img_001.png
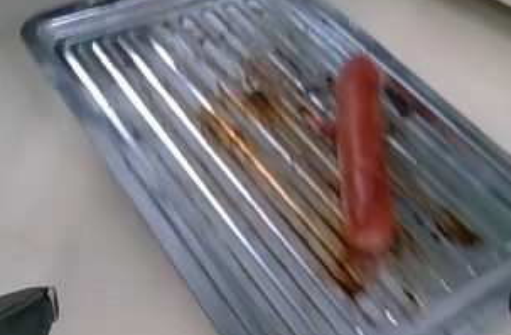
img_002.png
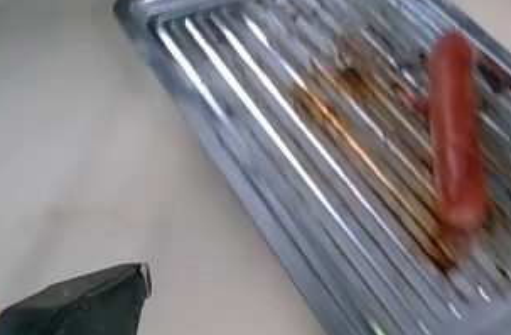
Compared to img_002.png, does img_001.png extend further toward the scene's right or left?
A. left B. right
B.
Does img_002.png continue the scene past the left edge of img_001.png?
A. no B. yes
B.
